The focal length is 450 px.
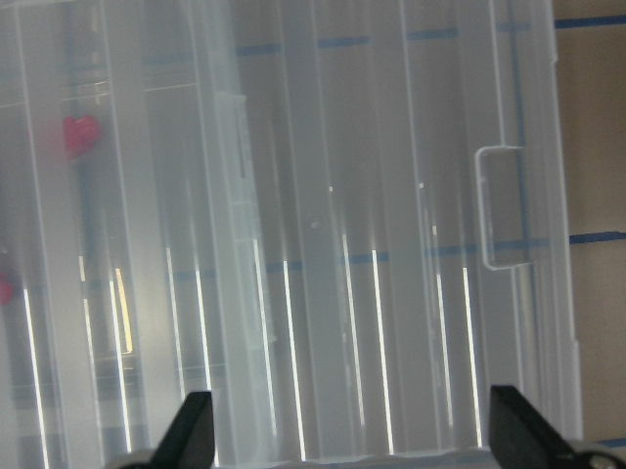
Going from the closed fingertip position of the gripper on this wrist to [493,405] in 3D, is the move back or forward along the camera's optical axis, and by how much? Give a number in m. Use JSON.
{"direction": "back", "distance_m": 0.018}

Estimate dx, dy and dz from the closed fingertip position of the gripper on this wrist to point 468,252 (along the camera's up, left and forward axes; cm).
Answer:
(3.7, -16.0, 35.3)

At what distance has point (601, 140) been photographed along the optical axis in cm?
51.0

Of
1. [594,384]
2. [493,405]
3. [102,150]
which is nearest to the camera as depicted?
[493,405]

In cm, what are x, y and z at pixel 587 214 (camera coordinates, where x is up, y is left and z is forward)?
(2.3, -30.8, 51.4)

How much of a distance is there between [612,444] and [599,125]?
369mm

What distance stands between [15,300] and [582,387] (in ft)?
2.111

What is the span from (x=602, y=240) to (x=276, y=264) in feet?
1.214

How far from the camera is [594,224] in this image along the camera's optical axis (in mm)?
514

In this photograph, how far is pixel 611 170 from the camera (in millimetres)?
512

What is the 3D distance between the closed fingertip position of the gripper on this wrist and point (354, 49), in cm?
43.1

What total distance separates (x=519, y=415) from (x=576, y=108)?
1.603ft

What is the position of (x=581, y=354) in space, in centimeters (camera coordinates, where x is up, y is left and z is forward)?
(-13.7, -30.6, 52.0)

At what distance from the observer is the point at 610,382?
52.2cm

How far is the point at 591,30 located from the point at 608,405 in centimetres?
42.8

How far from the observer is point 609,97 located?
50.8 centimetres

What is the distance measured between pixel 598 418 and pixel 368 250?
1.089 ft

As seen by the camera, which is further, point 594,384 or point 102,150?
point 594,384

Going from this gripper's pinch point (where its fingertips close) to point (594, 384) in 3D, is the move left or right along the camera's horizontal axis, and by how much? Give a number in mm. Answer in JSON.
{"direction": "right", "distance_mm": 310}

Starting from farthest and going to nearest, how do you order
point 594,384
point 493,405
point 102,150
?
point 594,384
point 102,150
point 493,405

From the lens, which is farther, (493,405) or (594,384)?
(594,384)

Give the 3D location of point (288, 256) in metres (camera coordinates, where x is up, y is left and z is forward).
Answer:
(-0.025, 0.030, 0.508)

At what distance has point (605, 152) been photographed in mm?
511

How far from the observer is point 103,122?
1.597 feet

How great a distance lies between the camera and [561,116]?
509mm

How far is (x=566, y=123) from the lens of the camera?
1.670 ft
